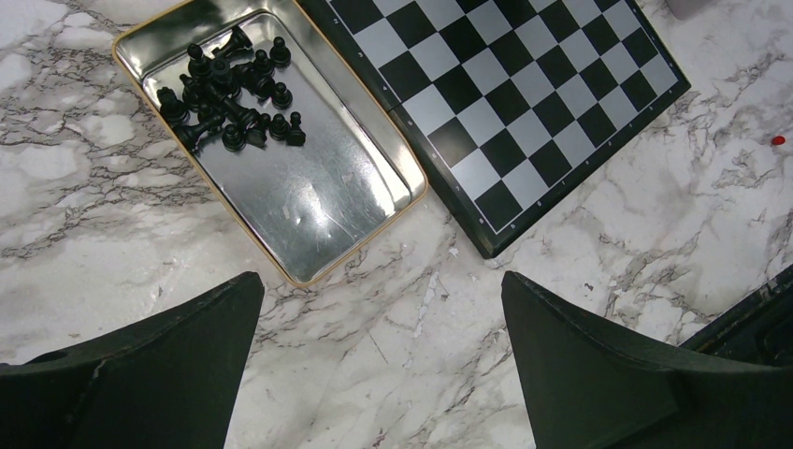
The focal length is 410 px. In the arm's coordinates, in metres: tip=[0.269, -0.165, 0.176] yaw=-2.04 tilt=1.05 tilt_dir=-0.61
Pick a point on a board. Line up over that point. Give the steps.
Board: pixel (519, 84)
Spot straight below the gripper: (337, 289)
Error right in the image ≈ 0.148 m
Error up in the image ≈ 0.173 m
Image right, in the arm's axes = (cos(yaw), sin(yaw)) = (cos(-2.04), sin(-2.04)) = (-0.452, -0.892)
Image up, in the arm's axes = (-sin(yaw), cos(yaw)) = (0.892, -0.452)
Move = error right × image right + error up × image up = 0.148 × (-0.452, -0.892) + 0.173 × (0.892, -0.452) = (0.087, -0.210) m
Target = tip + move = (0.269, -0.165) + (0.087, -0.210) = (0.356, -0.375) m
Distance to move = √(0.087² + (-0.210)²) = 0.227 m
Lined up already (within 0.02 m)? 0.227 ≥ 0.02, so no
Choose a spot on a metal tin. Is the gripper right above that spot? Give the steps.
Metal tin: pixel (315, 195)
Spot straight below the gripper: (337, 289)
Error right in the image ≈ -0.018 m
Error up in the image ≈ 0.069 m
Image right, in the arm's axes = (cos(yaw), sin(yaw)) = (cos(-2.04), sin(-2.04)) = (-0.452, -0.892)
Image up, in the arm's axes = (-sin(yaw), cos(yaw)) = (0.892, -0.452)
Move = error right × image right + error up × image up = -0.018 × (-0.452, -0.892) + 0.069 × (0.892, -0.452) = (0.070, -0.015) m
Target = tip + move = (0.269, -0.165) + (0.070, -0.015) = (0.339, -0.180) m
Distance to move = √(0.070² + (-0.015)²) = 0.072 m
Lined up (within 0.02 m)? 0.072 ≥ 0.02, so no
